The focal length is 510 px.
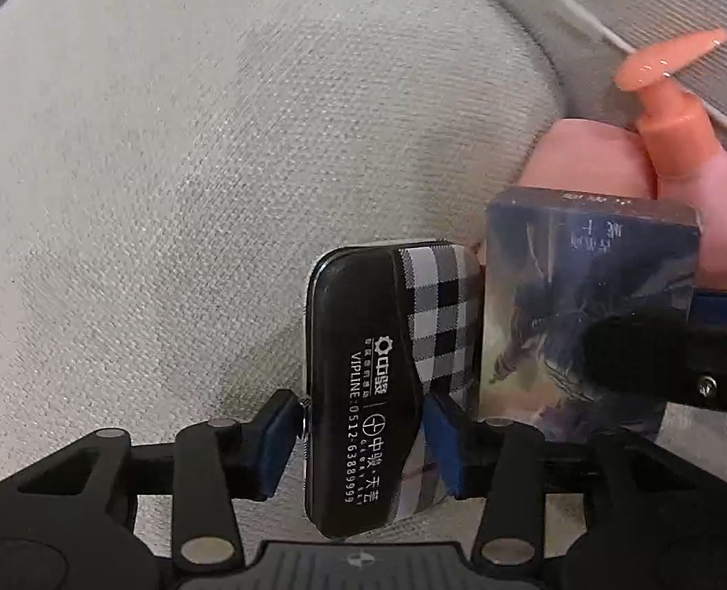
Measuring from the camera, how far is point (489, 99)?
16.5cm

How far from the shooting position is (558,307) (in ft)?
0.424

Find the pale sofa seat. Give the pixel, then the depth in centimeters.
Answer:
(138, 179), 15.0 centimeters

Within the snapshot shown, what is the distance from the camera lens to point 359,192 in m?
0.158

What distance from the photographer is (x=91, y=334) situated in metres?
0.146

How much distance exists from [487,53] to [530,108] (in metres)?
0.026

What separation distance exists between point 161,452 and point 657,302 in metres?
0.122

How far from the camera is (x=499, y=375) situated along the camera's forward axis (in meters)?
0.149

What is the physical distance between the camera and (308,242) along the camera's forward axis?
15.6 centimetres

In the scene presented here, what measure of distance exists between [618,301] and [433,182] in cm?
7.3

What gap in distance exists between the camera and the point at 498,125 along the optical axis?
6.61 inches

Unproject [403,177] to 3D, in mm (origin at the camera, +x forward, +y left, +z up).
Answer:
(161, -13, 38)

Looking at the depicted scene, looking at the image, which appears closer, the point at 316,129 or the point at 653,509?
the point at 653,509

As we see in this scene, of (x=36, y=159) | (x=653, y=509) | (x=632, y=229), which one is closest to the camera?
(x=653, y=509)

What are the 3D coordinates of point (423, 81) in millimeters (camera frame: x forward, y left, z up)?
(160, -20, 71)

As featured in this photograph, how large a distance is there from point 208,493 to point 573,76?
17.3 cm

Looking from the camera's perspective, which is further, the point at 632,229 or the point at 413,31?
the point at 413,31

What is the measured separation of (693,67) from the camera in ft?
0.410

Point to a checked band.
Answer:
(439, 316)
